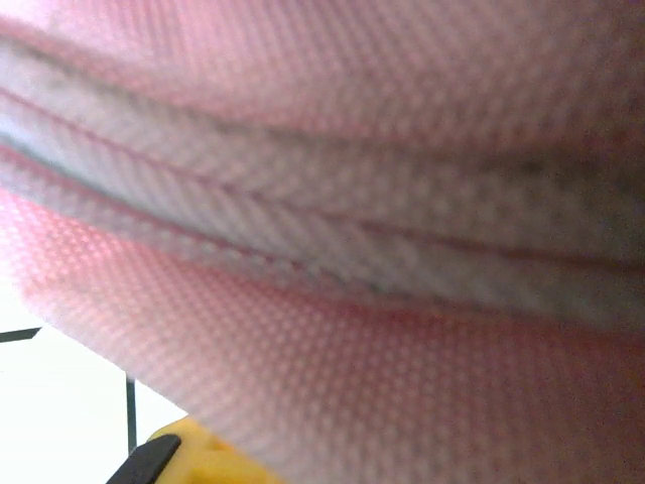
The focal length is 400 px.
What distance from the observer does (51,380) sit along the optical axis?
0.456ft

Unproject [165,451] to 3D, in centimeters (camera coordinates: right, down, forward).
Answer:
(-2.3, 3.1, 5.9)

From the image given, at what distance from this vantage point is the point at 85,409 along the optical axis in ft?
0.431

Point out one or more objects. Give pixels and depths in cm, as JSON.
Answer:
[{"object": "desk", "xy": [60, 387], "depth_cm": 13.7}]

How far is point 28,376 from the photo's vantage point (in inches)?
5.65

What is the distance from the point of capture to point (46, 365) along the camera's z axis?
14.1cm

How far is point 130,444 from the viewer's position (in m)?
0.122

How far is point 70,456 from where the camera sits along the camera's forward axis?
131mm

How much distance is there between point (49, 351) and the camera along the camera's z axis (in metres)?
0.141

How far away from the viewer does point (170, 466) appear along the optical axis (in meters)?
0.056
